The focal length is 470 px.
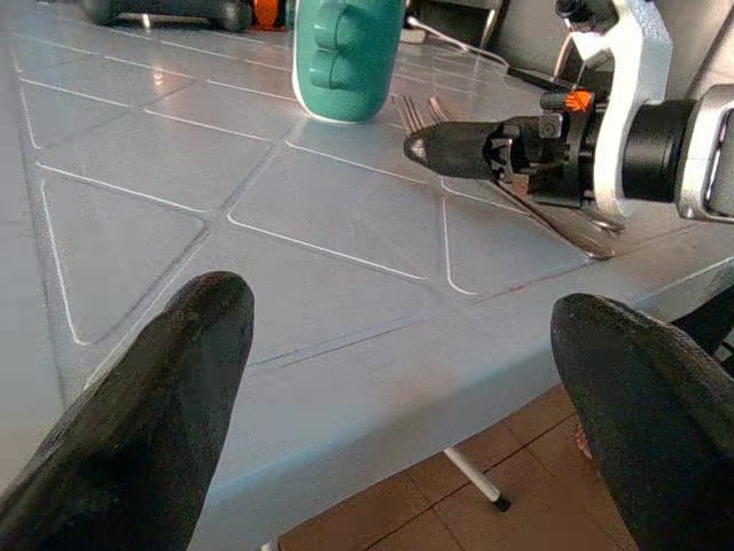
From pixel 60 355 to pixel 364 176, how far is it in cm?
18.8

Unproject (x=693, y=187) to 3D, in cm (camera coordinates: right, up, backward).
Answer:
(13.1, 3.6, -18.7)

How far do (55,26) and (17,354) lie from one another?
0.452m

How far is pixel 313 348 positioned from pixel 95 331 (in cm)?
7.1

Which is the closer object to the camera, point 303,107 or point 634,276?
point 634,276

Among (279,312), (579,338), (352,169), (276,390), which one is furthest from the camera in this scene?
(352,169)

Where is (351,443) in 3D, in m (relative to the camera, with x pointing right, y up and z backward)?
(-0.006, -0.050, -0.138)

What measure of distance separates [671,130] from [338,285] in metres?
0.153

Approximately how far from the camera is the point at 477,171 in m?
0.256

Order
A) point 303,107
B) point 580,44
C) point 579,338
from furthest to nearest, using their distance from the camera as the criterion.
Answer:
1. point 303,107
2. point 580,44
3. point 579,338

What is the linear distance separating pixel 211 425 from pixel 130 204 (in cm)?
16.8

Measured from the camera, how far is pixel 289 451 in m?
0.129

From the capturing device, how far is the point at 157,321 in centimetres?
7.5

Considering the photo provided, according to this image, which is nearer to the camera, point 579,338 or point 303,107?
point 579,338

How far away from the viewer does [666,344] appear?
7.4 cm

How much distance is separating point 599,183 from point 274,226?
149 millimetres

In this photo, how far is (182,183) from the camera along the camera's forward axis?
0.238m

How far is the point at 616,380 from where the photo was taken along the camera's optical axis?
0.258ft

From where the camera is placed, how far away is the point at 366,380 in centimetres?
15.5

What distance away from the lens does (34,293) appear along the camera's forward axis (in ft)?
0.522

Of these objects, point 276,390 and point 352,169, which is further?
point 352,169

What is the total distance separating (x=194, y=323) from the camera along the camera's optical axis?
0.247 ft

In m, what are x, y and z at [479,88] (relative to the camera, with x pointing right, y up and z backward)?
(0.131, 0.224, -0.557)
